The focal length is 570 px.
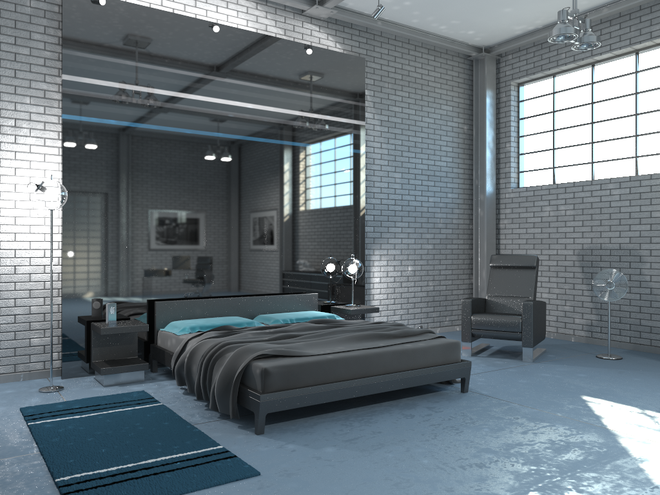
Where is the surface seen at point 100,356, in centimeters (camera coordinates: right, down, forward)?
(-205, 98, 512)

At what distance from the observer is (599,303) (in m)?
6.92

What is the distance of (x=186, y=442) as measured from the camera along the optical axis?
3.43m

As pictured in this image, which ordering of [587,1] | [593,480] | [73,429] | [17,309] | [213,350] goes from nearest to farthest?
[593,480]
[73,429]
[213,350]
[17,309]
[587,1]

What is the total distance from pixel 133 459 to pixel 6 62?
375 cm

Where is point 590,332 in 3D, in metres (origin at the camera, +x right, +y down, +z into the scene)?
(3.20, 1.04, 7.01)

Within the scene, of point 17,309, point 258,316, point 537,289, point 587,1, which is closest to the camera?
point 17,309

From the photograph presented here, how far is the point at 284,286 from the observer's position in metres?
6.36

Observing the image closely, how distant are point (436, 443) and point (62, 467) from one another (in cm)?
210

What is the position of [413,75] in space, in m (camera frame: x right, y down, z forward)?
(1.12, -2.30, 7.64)

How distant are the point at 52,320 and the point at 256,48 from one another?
345cm

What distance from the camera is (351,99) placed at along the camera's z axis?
271 inches

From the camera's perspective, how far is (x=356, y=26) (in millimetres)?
7110

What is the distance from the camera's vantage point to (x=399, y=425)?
3.78 meters

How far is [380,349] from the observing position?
4.27 metres

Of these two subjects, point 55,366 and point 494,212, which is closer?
point 55,366

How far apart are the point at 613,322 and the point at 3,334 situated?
21.2 feet

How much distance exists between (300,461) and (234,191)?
3486mm

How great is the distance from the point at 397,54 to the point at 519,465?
5749 mm

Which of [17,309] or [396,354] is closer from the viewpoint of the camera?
[396,354]

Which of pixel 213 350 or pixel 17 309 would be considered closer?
pixel 213 350

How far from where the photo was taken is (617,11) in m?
6.53

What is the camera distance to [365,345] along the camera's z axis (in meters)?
4.36
